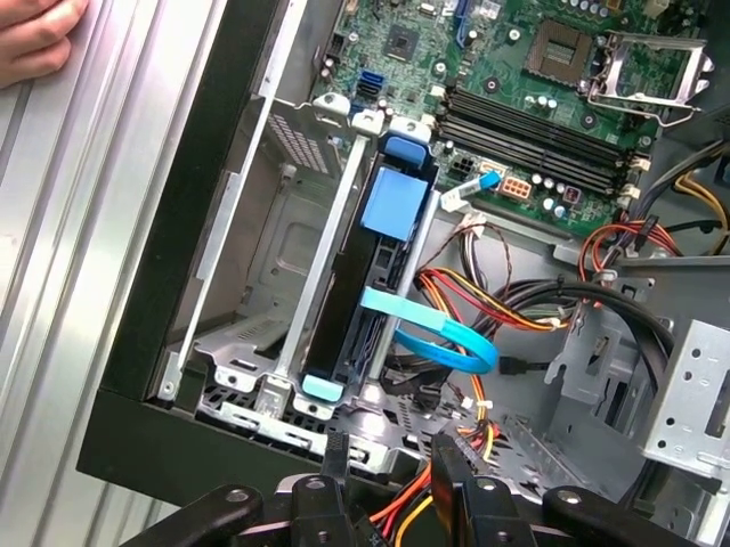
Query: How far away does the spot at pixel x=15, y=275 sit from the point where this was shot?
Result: Roughly 34.8 cm.
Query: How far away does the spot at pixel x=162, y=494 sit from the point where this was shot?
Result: Roughly 17.5 cm.
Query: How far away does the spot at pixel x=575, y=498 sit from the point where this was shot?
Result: Roughly 10.6 cm.
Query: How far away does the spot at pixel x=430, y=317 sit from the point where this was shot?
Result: Roughly 17.9 cm.
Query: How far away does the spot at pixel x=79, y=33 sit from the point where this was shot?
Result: Roughly 33.9 cm.
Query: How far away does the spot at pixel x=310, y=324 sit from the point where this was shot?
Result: Roughly 19.6 cm.
